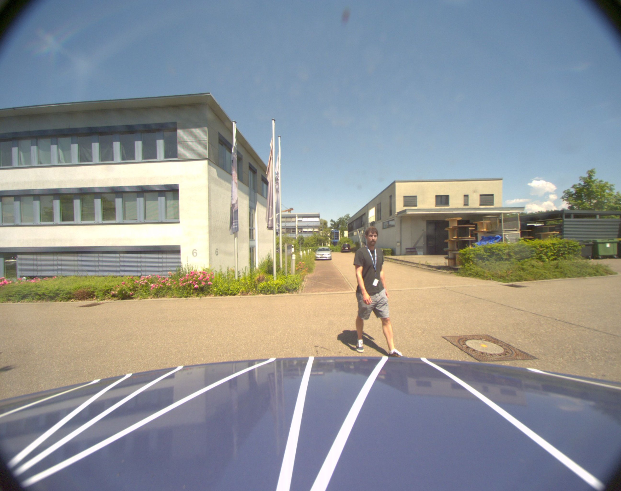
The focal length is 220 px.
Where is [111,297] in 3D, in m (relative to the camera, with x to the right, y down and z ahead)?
(-6.74, 1.67, 7.35)

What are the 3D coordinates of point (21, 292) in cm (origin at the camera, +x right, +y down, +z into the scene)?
(-1080, 165, 811)

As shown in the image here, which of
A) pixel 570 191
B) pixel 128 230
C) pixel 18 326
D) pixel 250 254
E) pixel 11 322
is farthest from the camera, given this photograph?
pixel 570 191

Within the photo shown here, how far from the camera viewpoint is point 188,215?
11.3 metres

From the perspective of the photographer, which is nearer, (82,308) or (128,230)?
(82,308)

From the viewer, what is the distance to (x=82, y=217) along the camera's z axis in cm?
1217

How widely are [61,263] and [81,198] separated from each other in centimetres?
380

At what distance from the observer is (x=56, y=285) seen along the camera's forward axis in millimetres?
8922

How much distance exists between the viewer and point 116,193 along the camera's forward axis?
461 inches

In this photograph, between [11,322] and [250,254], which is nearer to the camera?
[11,322]

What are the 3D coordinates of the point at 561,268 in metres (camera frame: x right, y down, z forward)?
(10.09, 0.81, 8.79)

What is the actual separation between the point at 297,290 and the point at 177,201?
8.20m

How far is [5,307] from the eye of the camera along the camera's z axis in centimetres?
773

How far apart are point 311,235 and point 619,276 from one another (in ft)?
141

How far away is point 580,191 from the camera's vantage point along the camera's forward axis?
21.4 metres

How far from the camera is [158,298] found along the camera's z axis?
25.1ft

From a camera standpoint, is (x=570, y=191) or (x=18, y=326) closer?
(x=18, y=326)

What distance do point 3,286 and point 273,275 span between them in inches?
442

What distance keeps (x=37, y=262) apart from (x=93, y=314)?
35.6ft

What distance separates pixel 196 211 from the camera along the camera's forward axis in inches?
444

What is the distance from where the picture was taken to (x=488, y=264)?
9634 millimetres

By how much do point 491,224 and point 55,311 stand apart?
18668mm

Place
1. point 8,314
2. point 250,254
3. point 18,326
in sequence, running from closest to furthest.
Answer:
point 18,326
point 8,314
point 250,254
